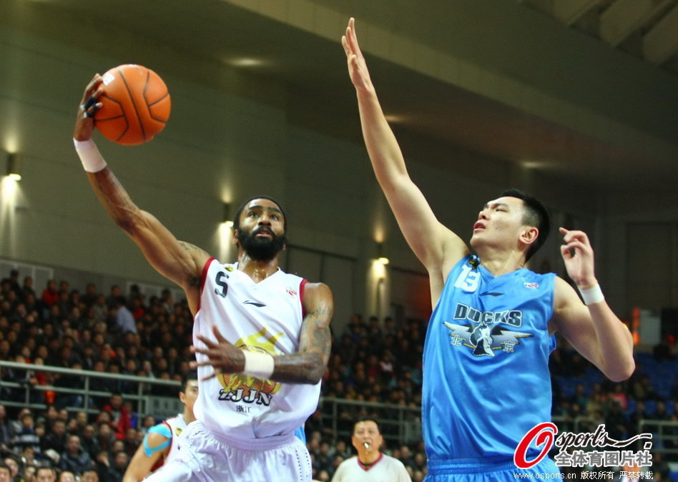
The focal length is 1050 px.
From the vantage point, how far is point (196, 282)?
5418 mm

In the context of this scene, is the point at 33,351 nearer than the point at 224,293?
No

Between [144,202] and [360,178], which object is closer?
[144,202]

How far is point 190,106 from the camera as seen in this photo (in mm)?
22672

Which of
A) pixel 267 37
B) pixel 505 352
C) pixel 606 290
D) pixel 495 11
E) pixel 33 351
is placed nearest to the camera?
pixel 505 352

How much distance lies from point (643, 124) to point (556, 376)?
786 cm

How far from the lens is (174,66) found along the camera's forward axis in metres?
22.3

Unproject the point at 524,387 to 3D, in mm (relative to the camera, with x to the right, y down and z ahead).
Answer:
(813, 644, 4609)

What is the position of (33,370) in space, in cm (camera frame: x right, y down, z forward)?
(-399, 169, 1377)

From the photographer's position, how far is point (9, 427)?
12.5 metres

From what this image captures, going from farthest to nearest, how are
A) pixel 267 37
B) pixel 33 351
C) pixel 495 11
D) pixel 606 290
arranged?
pixel 606 290 → pixel 495 11 → pixel 267 37 → pixel 33 351

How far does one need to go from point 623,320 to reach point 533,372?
29417 millimetres

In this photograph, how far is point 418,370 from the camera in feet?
76.2

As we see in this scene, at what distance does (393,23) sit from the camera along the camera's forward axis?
23.0 metres

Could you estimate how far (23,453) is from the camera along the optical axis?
11984 millimetres

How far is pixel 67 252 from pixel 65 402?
6.64 meters

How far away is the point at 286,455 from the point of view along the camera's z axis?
5.43 meters

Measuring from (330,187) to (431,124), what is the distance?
122 inches

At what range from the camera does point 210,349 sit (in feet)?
14.0

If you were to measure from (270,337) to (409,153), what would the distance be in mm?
23148

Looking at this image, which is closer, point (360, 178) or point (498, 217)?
point (498, 217)

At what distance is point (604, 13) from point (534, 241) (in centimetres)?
2550

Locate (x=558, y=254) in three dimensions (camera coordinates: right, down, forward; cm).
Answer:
(680, 43, 3262)
